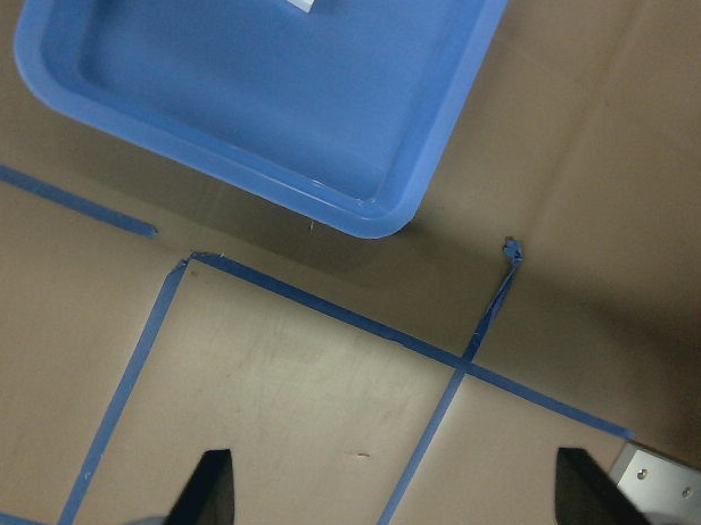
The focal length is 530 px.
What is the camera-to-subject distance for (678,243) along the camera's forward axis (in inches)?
18.03

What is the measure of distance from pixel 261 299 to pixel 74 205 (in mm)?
141

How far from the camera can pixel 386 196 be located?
0.39m

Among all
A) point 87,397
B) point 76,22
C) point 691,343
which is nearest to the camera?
point 76,22

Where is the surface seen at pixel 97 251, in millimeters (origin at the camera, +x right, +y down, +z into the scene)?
(-174, -7, 364)

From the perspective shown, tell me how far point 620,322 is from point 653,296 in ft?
0.12

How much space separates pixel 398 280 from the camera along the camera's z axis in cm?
41.2

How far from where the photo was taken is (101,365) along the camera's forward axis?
379 mm

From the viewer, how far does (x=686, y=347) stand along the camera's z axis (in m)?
0.48

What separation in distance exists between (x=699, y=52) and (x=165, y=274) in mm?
457

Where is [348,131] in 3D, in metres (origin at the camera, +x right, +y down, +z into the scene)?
(-0.001, -0.095, 0.381)

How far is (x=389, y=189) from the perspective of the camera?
1.276 ft

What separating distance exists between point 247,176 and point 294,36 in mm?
104

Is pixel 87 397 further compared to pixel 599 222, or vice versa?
pixel 599 222

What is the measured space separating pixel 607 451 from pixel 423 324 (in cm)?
22.6

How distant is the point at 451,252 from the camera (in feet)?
1.37

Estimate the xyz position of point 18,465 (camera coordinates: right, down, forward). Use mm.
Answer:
(-239, 146, 380)

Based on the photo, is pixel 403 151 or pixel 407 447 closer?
pixel 403 151

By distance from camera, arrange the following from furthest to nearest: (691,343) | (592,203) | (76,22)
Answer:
(691,343) → (592,203) → (76,22)

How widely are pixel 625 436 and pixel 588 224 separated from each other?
8.17 inches

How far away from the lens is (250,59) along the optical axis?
359 mm

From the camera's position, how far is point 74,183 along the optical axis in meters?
0.35

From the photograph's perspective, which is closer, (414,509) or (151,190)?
(151,190)
